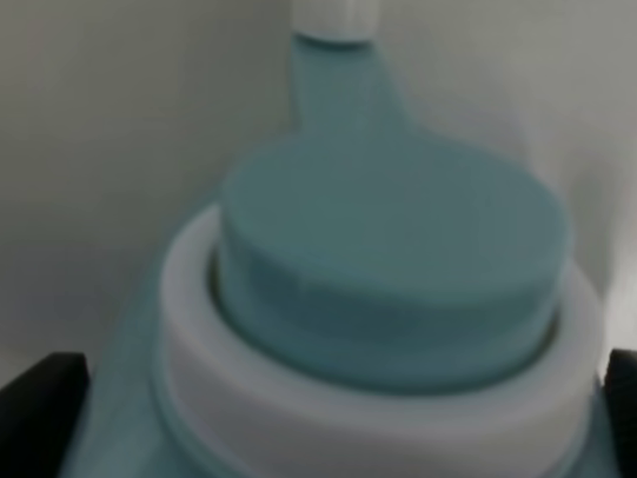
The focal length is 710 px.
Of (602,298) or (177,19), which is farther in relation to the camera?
(602,298)

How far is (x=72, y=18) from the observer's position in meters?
0.108

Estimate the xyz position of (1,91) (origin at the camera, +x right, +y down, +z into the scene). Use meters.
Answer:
(-0.050, -0.024, 0.114)

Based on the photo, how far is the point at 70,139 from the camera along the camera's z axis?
11.8 centimetres

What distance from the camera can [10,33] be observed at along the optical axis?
0.110 metres

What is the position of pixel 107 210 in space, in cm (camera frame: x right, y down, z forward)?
(-3.7, -0.5, 12.6)

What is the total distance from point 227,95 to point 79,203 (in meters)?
0.034

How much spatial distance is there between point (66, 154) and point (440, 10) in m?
0.065

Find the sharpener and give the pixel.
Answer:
[389, 249]

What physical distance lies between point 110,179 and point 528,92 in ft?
0.231

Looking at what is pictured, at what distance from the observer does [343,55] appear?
0.111m

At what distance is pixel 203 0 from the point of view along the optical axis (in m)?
0.105

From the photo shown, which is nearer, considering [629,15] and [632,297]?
[629,15]

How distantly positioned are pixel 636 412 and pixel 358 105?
64 millimetres

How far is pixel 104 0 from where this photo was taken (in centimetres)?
10.6

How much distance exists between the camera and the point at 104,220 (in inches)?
5.02

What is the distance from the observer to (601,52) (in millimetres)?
104
